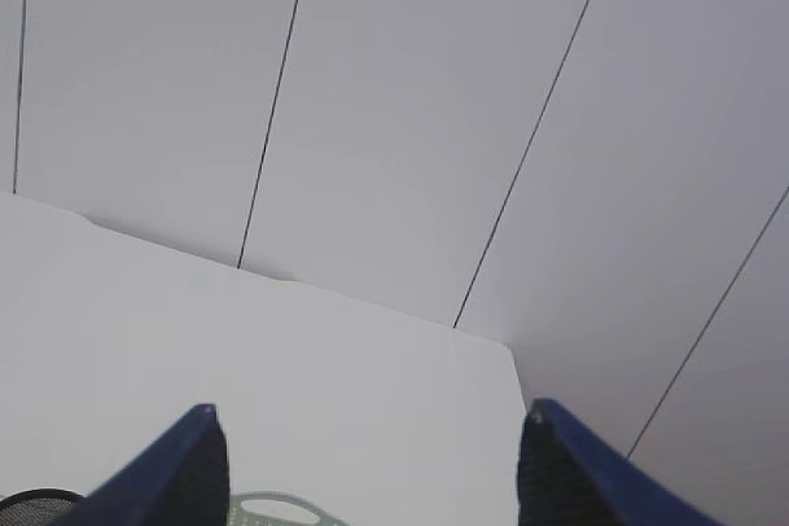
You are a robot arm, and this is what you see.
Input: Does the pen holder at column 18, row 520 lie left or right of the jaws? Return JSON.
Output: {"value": "left"}
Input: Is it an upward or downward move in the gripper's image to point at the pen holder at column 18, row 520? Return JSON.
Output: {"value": "down"}
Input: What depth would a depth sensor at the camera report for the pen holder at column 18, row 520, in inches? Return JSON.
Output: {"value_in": 18.1}
